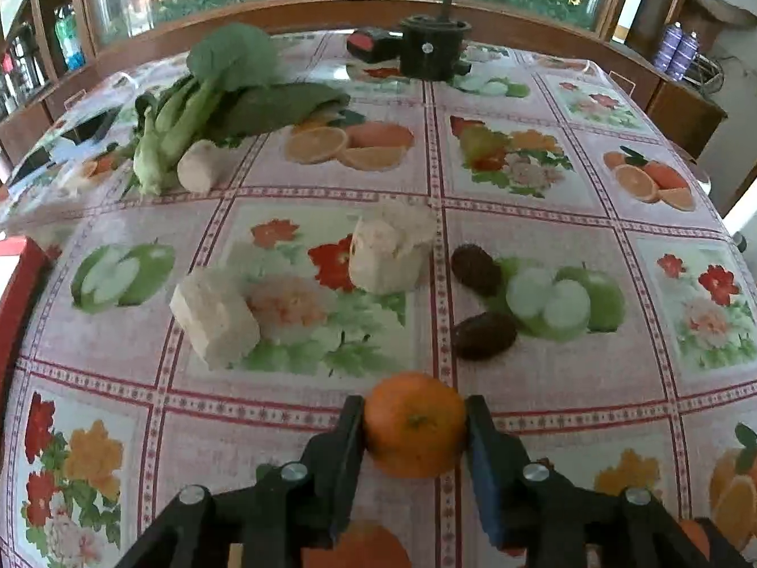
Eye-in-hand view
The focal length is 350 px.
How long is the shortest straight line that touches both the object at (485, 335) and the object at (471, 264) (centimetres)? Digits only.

2

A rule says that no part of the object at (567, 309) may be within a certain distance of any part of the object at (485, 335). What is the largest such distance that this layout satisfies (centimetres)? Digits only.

3

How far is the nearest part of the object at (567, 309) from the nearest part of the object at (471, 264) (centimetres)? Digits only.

3

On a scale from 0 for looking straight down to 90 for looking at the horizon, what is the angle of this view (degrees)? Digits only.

34

